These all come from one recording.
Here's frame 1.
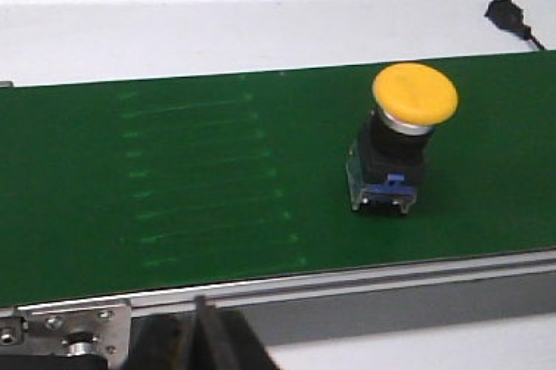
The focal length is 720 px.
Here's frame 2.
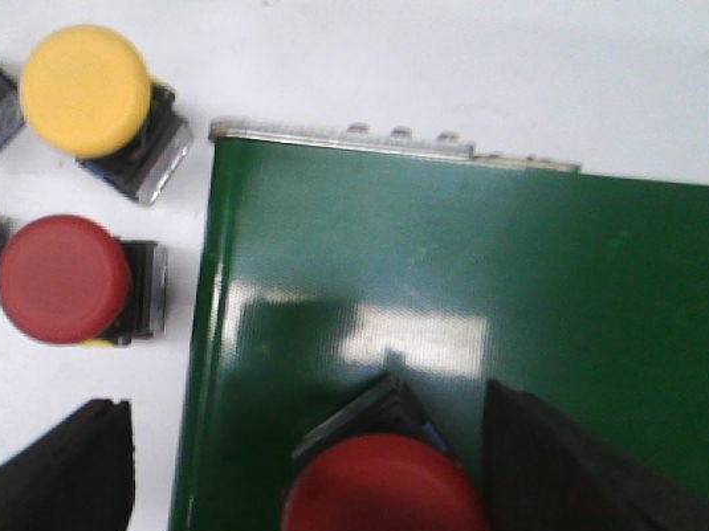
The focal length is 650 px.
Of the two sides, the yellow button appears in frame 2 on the left.
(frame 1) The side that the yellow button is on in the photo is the right.
